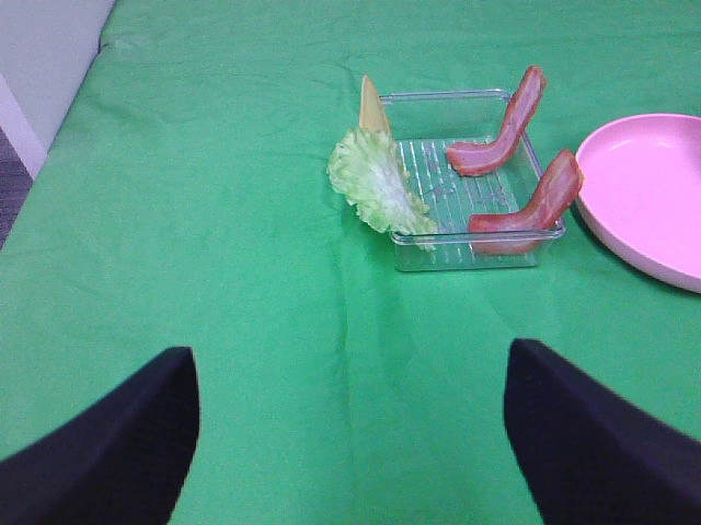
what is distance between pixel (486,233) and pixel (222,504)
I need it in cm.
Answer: 26.4 centimeters
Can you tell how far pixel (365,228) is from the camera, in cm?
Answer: 48.2 centimeters
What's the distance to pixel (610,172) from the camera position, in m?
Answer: 0.514 meters
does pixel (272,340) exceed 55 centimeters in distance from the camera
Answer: nope
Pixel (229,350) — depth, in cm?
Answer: 40.2 centimeters
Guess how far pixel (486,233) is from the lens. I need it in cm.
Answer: 42.1 centimeters
